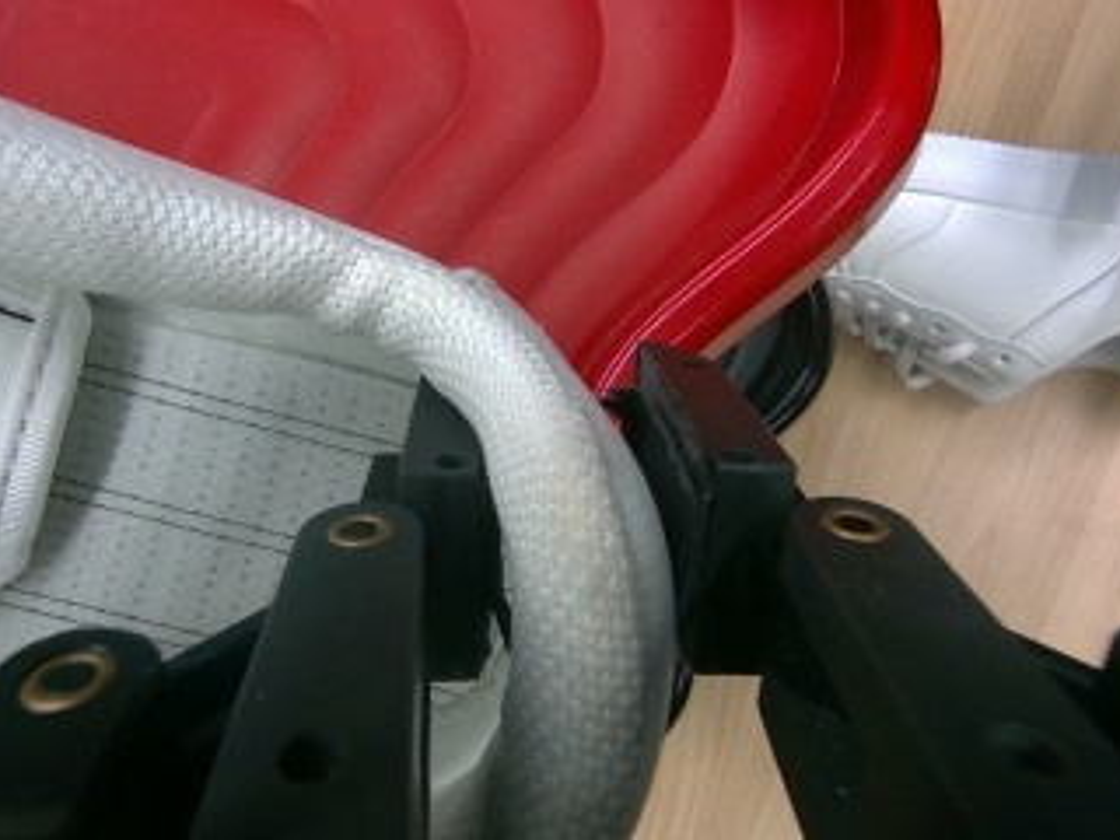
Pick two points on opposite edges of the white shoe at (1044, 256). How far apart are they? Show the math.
Actual span ≈ 10.6 cm
Endpoints: (1033, 380), (1055, 150)
Span in the image = sqrt((1055 - 1033)^2 + (380 - 150)^2) = 231 px
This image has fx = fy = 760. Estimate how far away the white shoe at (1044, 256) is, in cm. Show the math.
Depth = focal length * actual span / span in the image = 760 * 10.6 / 231 = 34.9 cm
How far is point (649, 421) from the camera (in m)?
0.10
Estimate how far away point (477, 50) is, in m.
0.17
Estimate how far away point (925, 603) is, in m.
0.06
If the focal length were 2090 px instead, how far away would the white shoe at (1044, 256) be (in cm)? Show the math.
Depth = focal length * actual span / span in the image = 2090 * 10.6 / 231 = 95.9 cm
